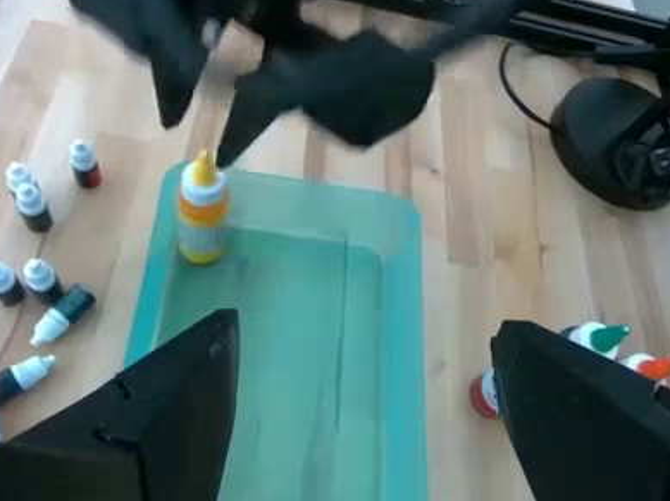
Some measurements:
> Robot, how far forward along the tool axis is the yellow bottle from your fingertips? (in inches)
about 10 inches
> What is the lateral distance, with direction, from the gripper tips to the yellow bottle? (in inches)
left by 3 inches
